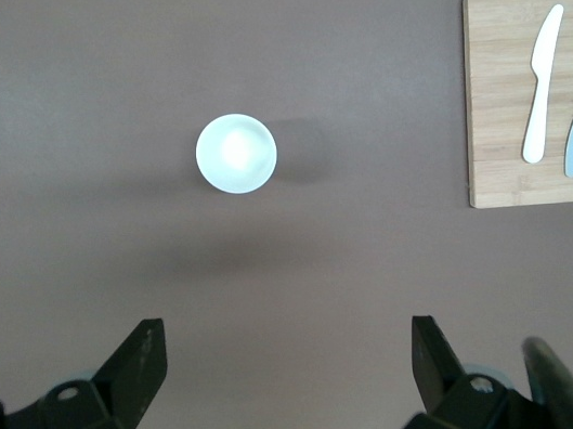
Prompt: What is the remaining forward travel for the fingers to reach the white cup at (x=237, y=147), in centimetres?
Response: Around 28.2 centimetres to go.

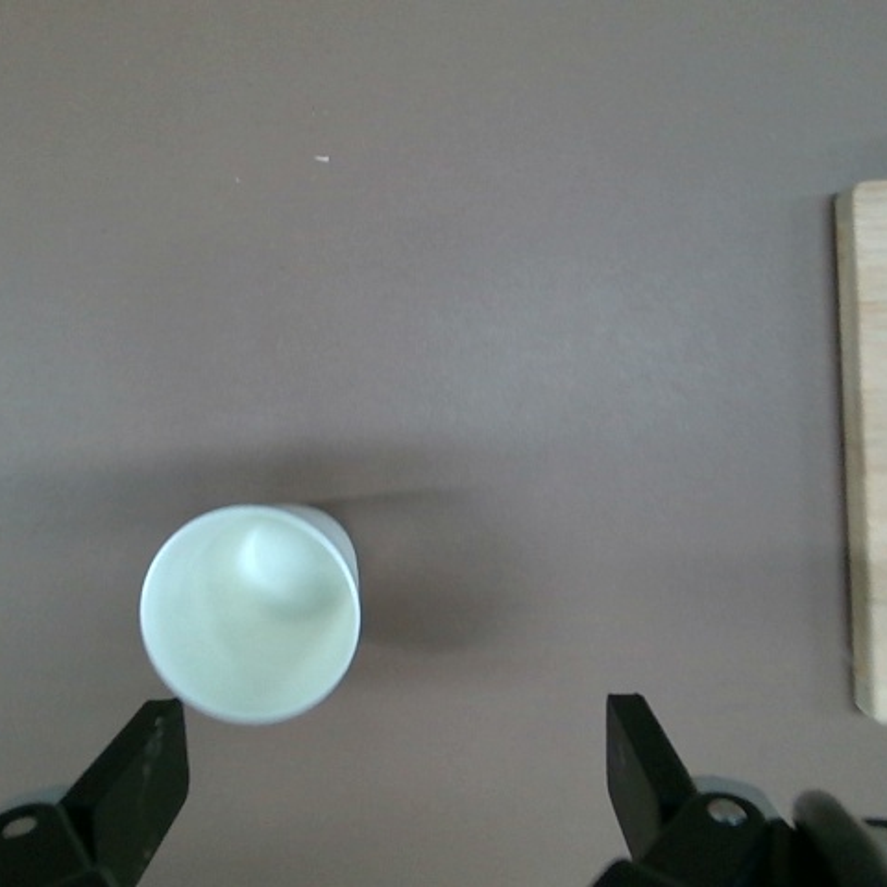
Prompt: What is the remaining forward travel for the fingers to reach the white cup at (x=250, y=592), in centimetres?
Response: Around 15.3 centimetres to go.

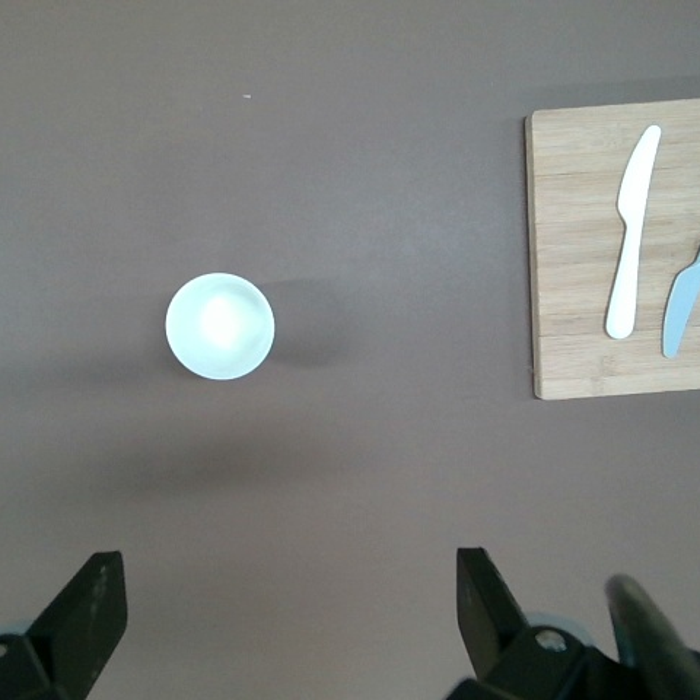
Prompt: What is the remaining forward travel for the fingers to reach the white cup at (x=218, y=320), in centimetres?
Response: Around 28.3 centimetres to go.

